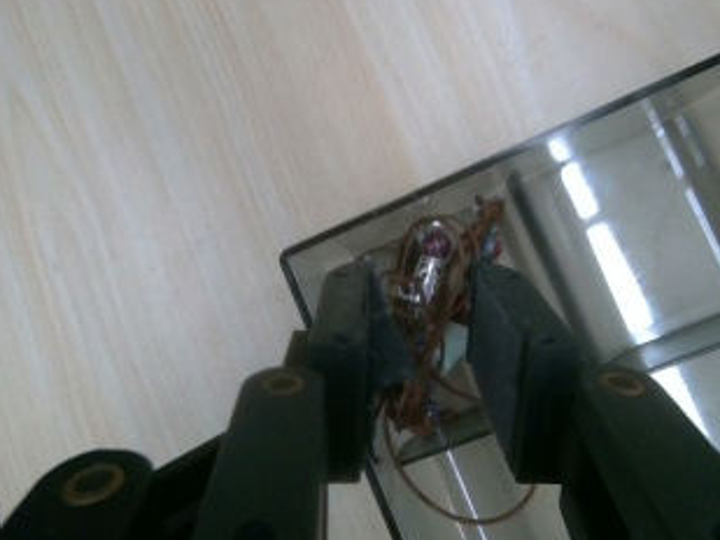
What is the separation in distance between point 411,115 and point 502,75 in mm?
31

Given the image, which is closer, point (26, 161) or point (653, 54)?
point (653, 54)

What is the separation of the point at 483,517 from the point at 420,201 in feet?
0.35

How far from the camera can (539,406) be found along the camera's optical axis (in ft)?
0.24

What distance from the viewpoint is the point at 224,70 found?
0.17 m

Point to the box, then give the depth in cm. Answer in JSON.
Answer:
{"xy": [581, 129], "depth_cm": 11.5}

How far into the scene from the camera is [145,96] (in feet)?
0.59

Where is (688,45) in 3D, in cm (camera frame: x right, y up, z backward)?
(9.8, 6.7, -14.7)

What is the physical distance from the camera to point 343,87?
166 millimetres

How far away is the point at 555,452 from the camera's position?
0.07 m

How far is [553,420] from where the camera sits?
2.90 inches

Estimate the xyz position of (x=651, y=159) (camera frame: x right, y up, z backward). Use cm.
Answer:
(8.7, 3.3, -14.8)

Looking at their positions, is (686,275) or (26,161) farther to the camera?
(26,161)

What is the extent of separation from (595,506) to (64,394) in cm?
18.5

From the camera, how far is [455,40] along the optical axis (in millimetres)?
159

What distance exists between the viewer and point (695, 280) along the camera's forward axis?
147 millimetres

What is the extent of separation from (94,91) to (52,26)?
30 millimetres
